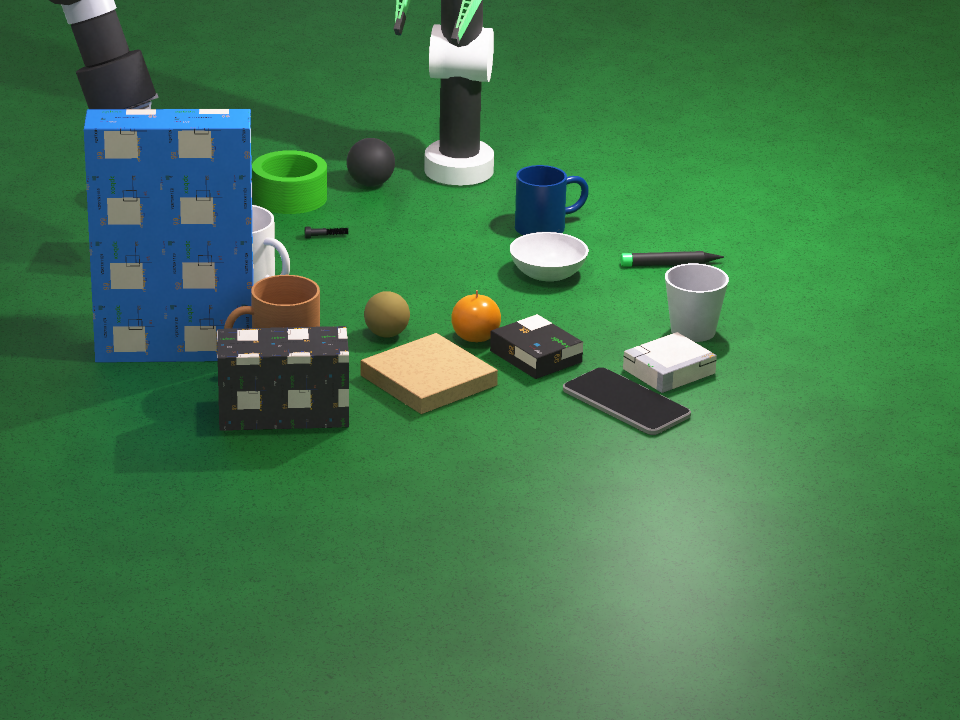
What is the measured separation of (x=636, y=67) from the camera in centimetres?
421.4

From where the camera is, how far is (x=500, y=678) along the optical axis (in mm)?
2797

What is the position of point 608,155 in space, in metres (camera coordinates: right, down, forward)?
(0.182, -0.290, 3.927)

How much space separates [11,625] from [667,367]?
2.913ft

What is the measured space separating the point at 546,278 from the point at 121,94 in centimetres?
59.2

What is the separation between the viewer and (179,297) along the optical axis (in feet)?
10.900

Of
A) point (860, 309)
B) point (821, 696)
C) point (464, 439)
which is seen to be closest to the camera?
point (821, 696)

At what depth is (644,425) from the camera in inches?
127.47

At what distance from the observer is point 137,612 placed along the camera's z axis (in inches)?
113.65

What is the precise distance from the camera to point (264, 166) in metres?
3.774

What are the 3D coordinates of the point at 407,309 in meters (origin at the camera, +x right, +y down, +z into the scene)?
(-0.089, -0.062, 3.414)

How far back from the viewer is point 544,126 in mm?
4011

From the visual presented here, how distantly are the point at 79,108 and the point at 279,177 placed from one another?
1.492 ft

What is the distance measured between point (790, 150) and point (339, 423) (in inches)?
40.04

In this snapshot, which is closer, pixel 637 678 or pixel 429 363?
pixel 637 678

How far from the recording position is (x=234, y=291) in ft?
10.902

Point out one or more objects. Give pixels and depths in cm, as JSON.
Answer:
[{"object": "box", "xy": [669, 362], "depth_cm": 333.7}]

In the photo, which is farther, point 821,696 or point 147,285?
point 147,285
